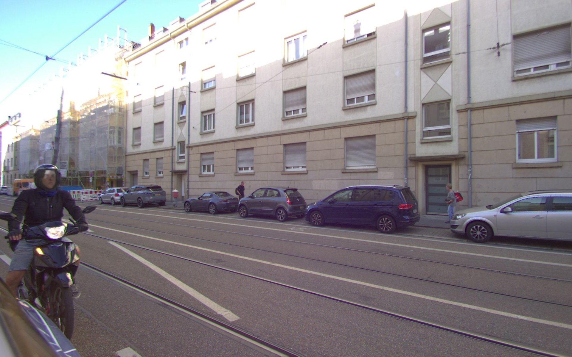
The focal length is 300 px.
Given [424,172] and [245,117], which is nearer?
[424,172]

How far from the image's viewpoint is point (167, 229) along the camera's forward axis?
33.6 ft

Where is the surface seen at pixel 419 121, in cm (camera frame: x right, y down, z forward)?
(624, -248, 1343)

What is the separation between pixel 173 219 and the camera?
13987 mm

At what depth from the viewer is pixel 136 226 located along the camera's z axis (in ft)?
37.1

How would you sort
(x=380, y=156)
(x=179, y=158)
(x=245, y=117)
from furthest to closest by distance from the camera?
(x=179, y=158), (x=245, y=117), (x=380, y=156)

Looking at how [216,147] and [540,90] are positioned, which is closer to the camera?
[540,90]

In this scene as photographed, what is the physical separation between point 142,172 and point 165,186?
4.40 m

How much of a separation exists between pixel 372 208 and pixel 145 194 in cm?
1658

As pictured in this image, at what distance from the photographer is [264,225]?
11.8 meters

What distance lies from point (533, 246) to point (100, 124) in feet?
115

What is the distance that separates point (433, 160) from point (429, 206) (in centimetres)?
208

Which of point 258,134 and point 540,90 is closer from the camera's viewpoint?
point 540,90

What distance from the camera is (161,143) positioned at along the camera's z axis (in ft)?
88.6

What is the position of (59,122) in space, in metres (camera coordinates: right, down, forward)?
(-28.66, -6.96, 38.33)

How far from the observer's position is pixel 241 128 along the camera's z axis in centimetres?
2049

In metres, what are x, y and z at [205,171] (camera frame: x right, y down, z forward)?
(-6.00, -0.43, 23.44)

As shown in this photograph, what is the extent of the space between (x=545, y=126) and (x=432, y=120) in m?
5.58

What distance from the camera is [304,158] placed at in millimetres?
17416

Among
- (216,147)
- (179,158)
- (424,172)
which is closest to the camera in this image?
(424,172)

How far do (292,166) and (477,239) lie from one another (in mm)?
10872

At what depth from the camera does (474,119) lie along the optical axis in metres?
12.1

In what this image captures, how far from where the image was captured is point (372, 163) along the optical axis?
48.9 ft
